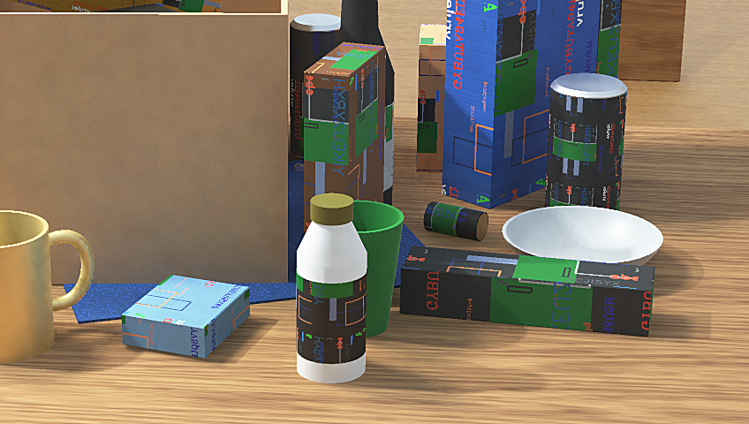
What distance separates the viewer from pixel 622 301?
4.398 feet

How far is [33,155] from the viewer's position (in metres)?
1.383

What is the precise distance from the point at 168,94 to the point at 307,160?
11.9 cm

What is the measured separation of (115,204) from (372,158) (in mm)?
205

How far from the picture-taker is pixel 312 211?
124.0 cm

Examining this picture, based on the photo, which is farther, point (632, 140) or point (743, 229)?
point (632, 140)

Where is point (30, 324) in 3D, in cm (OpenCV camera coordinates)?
(-24.8, 8.1, 128.9)

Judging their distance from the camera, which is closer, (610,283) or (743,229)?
(610,283)

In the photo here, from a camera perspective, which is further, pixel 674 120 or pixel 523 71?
pixel 674 120

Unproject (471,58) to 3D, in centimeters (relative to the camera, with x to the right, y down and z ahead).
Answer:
(8.5, -13.4, 156.9)

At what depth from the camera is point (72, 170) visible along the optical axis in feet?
4.557

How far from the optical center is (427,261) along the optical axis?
1380 millimetres

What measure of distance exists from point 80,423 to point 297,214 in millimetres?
419

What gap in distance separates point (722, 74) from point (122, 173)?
10.510 ft

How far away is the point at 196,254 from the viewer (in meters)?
1.418

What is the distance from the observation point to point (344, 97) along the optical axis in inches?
52.51

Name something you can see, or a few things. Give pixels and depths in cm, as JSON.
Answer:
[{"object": "box", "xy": [527, 291], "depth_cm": 135.3}, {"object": "mug", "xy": [33, 283], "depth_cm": 128.1}]

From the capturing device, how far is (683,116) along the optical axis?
4.077 metres
